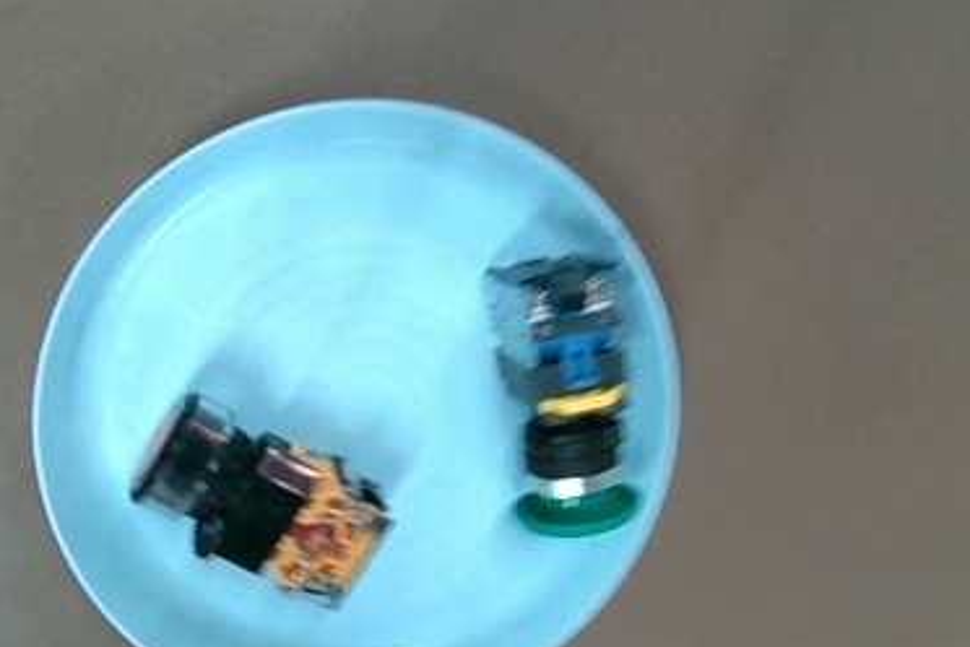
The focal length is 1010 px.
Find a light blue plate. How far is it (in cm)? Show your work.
Position in the image: (292, 274)
Edge pixels: (35, 411), (677, 411)
Apparent size = 677 - 35 = 642 px
Actual size: about 18.3 cm
Depth = focal length * actual size / apparent size = 1010 * 18.3 / 642 = 28.8 cm
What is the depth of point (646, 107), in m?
0.30
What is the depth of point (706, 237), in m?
0.32
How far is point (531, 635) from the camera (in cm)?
31.7
